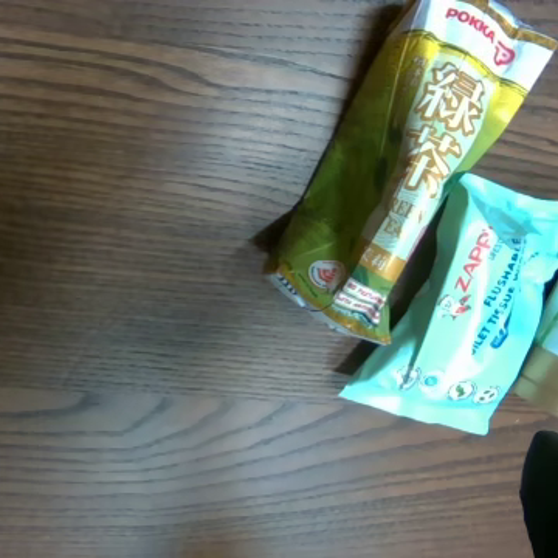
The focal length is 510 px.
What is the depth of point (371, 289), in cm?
17.7
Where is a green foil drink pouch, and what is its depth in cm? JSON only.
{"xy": [459, 62], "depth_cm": 17.2}
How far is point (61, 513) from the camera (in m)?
0.27
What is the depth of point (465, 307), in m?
0.22
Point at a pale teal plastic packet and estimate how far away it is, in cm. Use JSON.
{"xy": [436, 378], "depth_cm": 23.2}
